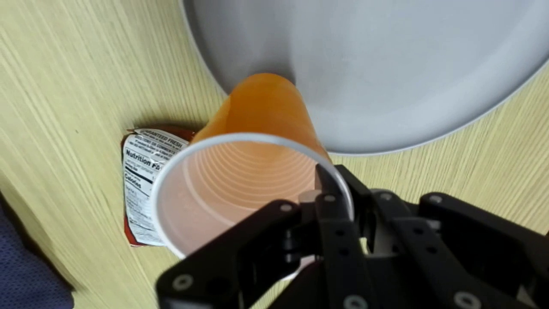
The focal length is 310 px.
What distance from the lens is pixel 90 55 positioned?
233mm

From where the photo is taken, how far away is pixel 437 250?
91 mm

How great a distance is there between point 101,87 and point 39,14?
0.060m

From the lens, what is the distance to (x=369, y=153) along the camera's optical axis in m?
0.277

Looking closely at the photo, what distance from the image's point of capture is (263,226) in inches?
4.32

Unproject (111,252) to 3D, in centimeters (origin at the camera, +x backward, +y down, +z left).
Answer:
(-39.1, 12.2, 20.6)

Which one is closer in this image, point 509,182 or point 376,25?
point 376,25

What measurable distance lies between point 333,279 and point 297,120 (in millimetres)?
87

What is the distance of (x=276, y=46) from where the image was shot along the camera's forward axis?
0.745 feet

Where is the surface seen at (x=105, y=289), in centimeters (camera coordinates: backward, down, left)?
(-44.9, 19.2, 24.4)

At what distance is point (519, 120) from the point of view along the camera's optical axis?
10.52 inches

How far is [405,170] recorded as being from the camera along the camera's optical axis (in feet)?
0.992

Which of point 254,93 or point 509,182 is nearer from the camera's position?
point 254,93

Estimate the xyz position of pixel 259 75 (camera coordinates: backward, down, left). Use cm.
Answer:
(-22.6, -5.7, 1.2)

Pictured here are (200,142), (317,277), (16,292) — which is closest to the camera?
(317,277)

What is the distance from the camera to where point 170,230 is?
0.482 feet

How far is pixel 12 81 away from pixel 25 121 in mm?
38

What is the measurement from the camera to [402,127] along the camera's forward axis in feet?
0.881

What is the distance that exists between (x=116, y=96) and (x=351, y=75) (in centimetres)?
18.8

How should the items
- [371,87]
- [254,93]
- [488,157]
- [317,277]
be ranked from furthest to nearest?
[488,157], [371,87], [254,93], [317,277]

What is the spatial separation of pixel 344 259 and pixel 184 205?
9.6cm

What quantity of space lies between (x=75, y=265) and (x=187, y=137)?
0.290 meters

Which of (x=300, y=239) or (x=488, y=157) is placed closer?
(x=300, y=239)
